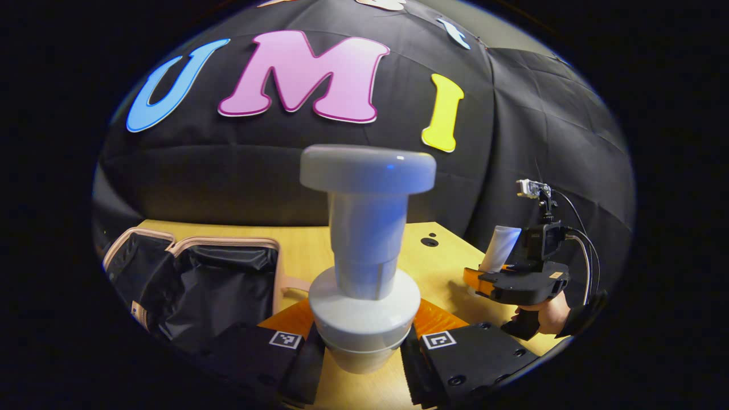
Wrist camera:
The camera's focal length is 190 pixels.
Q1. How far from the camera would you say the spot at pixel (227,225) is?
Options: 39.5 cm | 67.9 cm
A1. 39.5 cm

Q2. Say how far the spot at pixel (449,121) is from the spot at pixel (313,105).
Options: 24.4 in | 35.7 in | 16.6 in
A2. 16.6 in

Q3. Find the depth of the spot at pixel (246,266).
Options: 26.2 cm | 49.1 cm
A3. 26.2 cm

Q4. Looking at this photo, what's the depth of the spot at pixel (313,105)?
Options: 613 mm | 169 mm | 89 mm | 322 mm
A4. 322 mm

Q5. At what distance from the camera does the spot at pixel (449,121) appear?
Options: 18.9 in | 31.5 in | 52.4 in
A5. 18.9 in

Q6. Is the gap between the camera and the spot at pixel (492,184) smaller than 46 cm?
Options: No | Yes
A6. No

